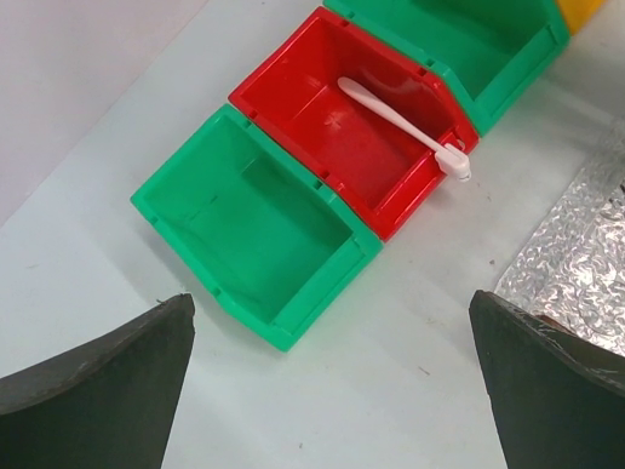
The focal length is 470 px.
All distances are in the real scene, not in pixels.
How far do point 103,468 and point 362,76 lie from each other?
412 millimetres

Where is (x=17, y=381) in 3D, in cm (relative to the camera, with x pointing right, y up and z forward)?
(-5.2, -2.6, 8.7)

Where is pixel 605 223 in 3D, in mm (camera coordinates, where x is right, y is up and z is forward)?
(235, 9, 362)

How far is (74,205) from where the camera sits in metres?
0.542

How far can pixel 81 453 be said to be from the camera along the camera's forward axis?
0.277 feet

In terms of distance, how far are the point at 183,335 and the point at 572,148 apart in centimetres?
37.8

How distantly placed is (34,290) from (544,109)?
0.545 metres

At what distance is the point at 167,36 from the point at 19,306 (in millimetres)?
343

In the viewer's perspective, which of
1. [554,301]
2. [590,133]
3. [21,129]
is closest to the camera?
[554,301]

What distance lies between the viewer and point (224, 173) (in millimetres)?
468

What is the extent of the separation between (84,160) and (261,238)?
0.252 m

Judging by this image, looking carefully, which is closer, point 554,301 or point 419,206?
point 554,301

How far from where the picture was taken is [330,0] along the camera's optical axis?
419mm

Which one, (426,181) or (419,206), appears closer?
(426,181)

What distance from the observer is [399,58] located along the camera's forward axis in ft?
1.245

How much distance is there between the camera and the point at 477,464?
0.342 meters

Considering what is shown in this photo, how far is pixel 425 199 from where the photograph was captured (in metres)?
0.418

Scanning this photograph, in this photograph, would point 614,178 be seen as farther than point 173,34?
No

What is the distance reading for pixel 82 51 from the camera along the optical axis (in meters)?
0.507

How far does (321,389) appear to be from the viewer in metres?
0.395

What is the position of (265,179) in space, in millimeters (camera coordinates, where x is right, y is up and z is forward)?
(-46, 54, 475)

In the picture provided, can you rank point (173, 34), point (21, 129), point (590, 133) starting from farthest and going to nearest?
point (173, 34)
point (21, 129)
point (590, 133)

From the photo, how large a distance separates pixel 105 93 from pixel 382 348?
1.388 ft
